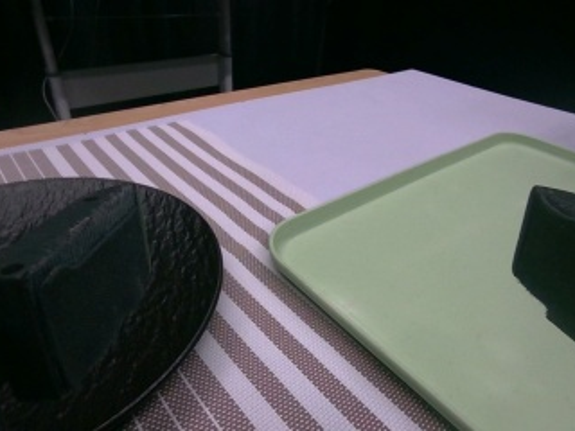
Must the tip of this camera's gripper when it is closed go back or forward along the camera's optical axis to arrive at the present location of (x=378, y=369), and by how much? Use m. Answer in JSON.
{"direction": "forward", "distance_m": 0.086}

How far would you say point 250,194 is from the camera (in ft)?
1.080

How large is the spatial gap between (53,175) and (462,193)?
0.356 metres

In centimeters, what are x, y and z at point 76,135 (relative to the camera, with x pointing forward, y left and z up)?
(40.6, 21.5, 8.2)

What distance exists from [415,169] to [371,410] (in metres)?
0.239

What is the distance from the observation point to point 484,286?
9.75 inches

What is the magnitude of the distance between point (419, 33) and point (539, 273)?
4.045ft

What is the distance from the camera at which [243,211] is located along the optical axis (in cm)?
30.8

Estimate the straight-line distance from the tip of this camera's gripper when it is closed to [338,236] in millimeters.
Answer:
173

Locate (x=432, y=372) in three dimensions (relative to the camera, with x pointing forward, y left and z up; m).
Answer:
(0.192, -0.073, -0.079)

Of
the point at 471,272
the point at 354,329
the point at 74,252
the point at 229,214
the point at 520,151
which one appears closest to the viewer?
the point at 74,252

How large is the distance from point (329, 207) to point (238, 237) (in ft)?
0.240

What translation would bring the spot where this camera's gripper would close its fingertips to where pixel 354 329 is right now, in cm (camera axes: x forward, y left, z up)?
(9.2, -2.1, -5.8)

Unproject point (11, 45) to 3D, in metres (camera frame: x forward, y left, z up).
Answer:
(1.165, 0.804, 0.496)

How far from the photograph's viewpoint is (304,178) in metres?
0.361

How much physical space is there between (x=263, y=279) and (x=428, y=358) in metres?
0.106

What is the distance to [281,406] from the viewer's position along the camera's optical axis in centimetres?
17.8

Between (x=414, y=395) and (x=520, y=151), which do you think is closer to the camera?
(x=414, y=395)

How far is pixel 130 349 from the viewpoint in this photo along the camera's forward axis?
183 mm

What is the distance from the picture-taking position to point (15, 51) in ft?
3.852

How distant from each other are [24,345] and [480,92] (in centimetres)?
75.1

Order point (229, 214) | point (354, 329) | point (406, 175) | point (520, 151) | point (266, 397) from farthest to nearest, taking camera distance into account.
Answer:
1. point (520, 151)
2. point (406, 175)
3. point (229, 214)
4. point (354, 329)
5. point (266, 397)

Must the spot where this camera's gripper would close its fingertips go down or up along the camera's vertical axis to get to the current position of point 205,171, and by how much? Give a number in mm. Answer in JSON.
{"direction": "up", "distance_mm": 42}

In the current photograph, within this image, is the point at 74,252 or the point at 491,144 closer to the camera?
the point at 74,252

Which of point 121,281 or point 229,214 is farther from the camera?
point 229,214

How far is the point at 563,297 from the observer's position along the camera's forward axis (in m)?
0.074

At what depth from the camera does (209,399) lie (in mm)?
179
